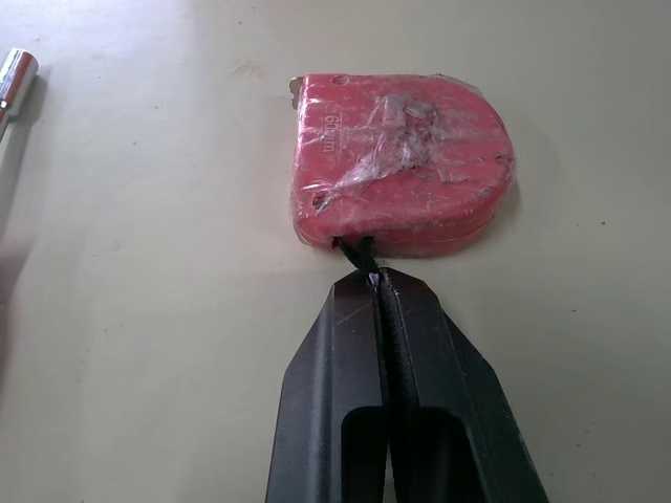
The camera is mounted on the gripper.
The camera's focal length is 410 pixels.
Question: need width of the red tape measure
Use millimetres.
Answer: 55 mm

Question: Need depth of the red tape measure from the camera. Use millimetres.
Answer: 100 mm

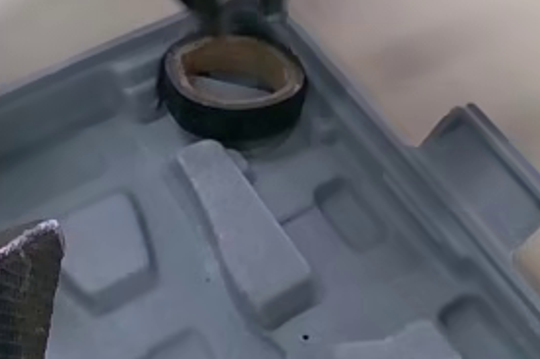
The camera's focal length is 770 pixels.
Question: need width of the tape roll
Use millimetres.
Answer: 45 mm

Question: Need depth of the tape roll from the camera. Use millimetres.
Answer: 224 mm

